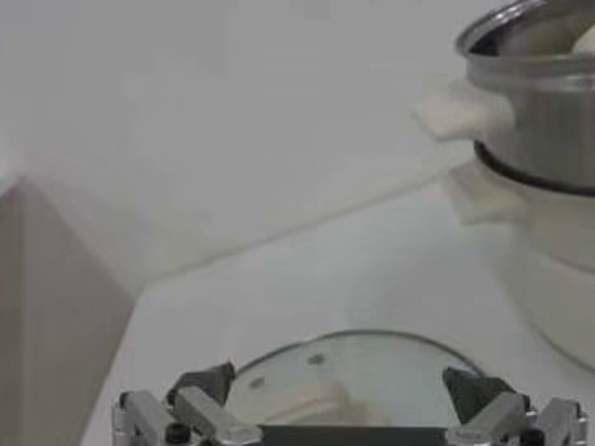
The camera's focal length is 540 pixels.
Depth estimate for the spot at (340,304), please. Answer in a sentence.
In camera coordinates, the spot at (340,304) has a depth of 53.4 cm.
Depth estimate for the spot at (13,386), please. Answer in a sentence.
In camera coordinates, the spot at (13,386) has a depth of 81.2 cm.
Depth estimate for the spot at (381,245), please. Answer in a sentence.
In camera coordinates, the spot at (381,245) has a depth of 60.4 cm.
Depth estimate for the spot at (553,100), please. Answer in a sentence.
In camera coordinates, the spot at (553,100) has a depth of 26.2 cm.
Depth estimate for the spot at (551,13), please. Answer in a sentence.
In camera coordinates, the spot at (551,13) has a depth of 41.3 cm.
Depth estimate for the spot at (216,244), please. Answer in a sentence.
In camera coordinates, the spot at (216,244) has a depth of 73.4 cm.
